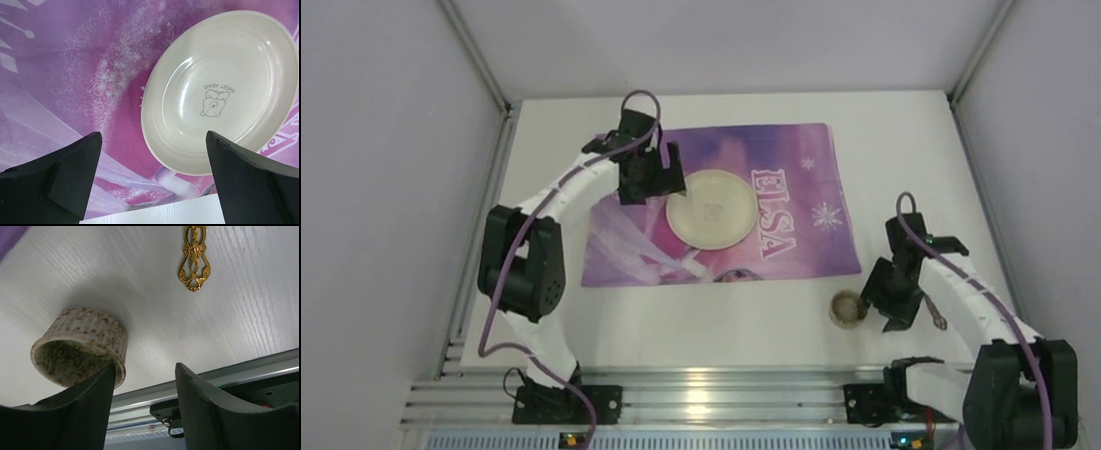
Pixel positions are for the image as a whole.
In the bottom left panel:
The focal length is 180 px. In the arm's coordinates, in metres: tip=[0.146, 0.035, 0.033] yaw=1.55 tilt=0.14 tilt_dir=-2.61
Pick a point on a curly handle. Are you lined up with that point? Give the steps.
Curly handle: at (194, 258)
Where the gripper would land: (147, 341)
Offset right in the picture ≈ 0.029 m
Offset up in the picture ≈ 0.078 m
Picture right, in the arm's axes = (cos(yaw), sin(yaw)) = (cos(1.55), sin(1.55)) = (0.021, 1.000)
Picture up, in the arm's axes = (-sin(yaw), cos(yaw)) = (-1.000, 0.021)
Move = offset right × picture right + offset up × picture up = 0.029 × (0.021, 1.000) + 0.078 × (-1.000, 0.021) = (-0.077, 0.031) m
Goal = tip + move = (0.146, 0.035) + (-0.077, 0.031) = (0.069, 0.066) m
Length of the move = √((-0.077)² + 0.031²) = 0.083 m
Lined up (within 0.02 m)? 0.083 ≥ 0.02, so no
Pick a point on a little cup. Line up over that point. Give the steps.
Little cup: at (84, 336)
Where the gripper would land: (147, 341)
Offset right in the picture ≈ -0.038 m
Offset up in the picture ≈ 0.037 m
Picture right, in the arm's axes = (cos(yaw), sin(yaw)) = (cos(1.55), sin(1.55)) = (0.021, 1.000)
Picture up, in the arm's axes = (-sin(yaw), cos(yaw)) = (-1.000, 0.021)
Move = offset right × picture right + offset up × picture up = -0.038 × (0.021, 1.000) + 0.037 × (-1.000, 0.021) = (-0.038, -0.037) m
Goal = tip + move = (0.146, 0.035) + (-0.038, -0.037) = (0.108, -0.002) m
Length of the move = √((-0.038)² + (-0.037)²) = 0.053 m
Lined up before the move (within 0.02 m)? 0.053 ≥ 0.02, so no
